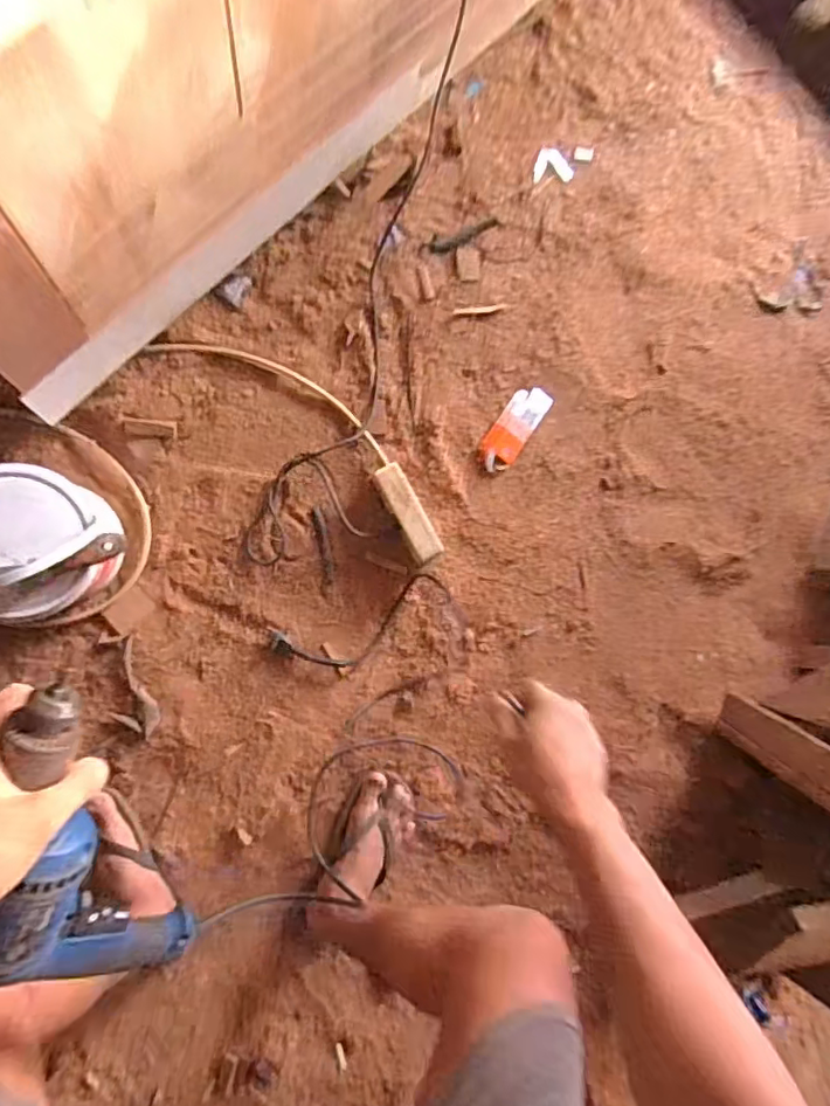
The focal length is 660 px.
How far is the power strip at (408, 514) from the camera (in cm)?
99.8
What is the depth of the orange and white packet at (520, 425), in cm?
106.4
